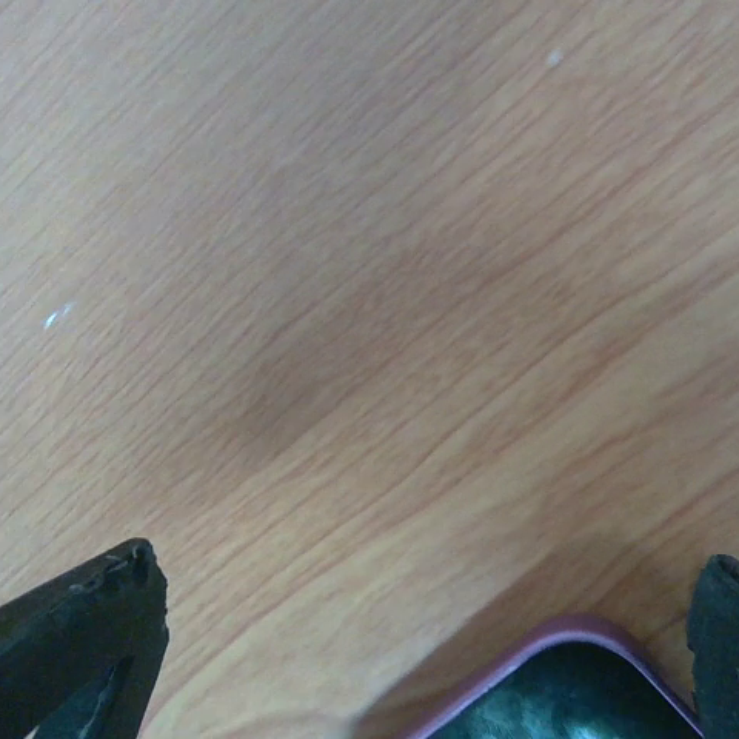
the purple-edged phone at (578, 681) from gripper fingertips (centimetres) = 3.2
